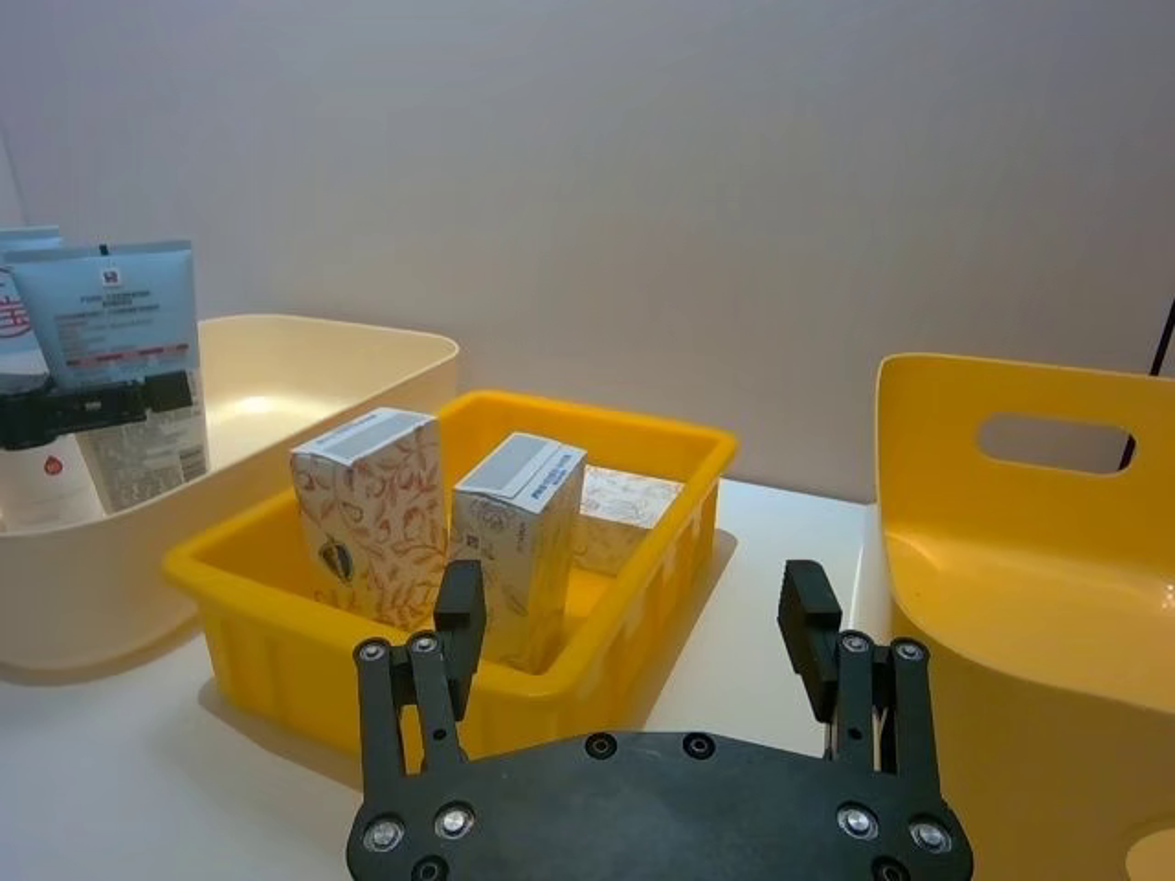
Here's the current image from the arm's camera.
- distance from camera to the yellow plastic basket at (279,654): 27.1 centimetres
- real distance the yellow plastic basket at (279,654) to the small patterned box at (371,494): 7.2 centimetres
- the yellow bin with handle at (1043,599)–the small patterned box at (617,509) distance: 24.3 centimetres
